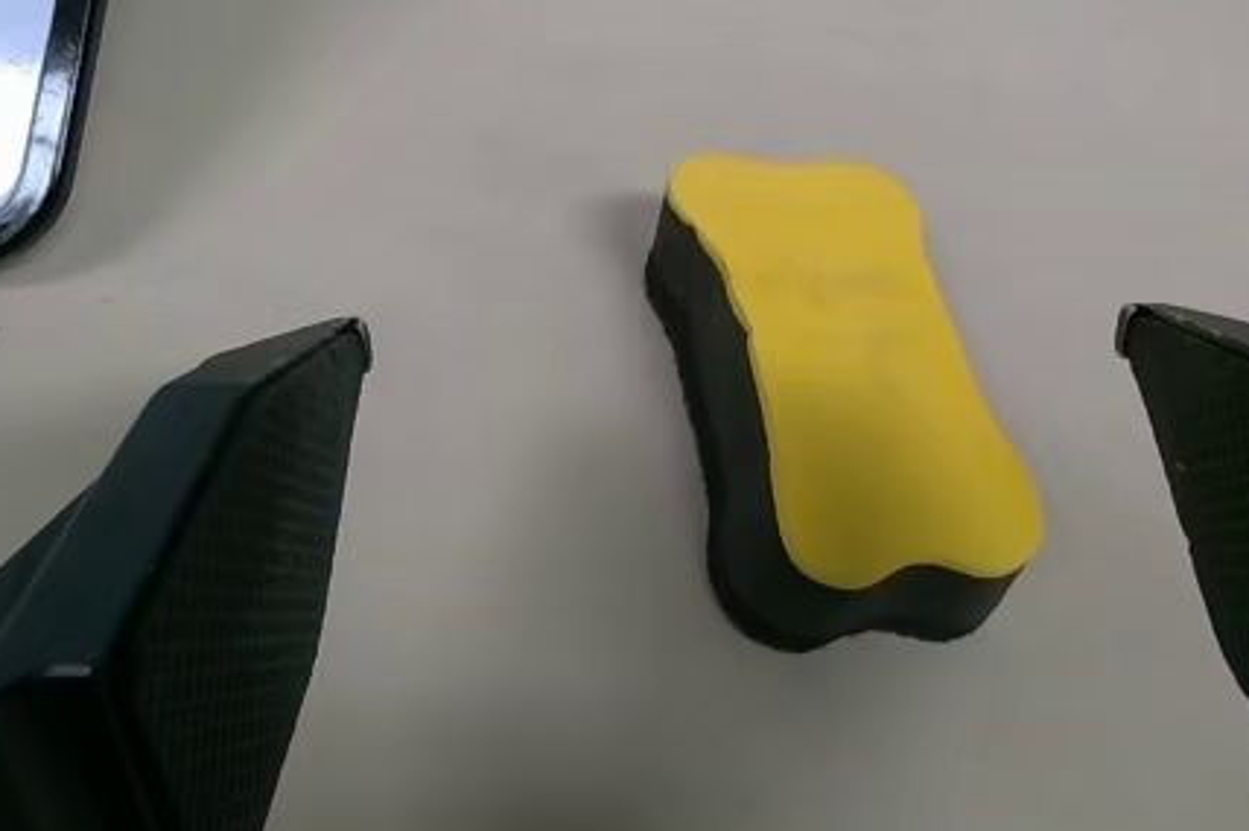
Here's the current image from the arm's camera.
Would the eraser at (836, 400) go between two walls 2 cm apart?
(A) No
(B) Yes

(A)

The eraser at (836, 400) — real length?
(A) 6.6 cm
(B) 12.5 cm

(A)

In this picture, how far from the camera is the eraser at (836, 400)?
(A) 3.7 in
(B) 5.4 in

(B)

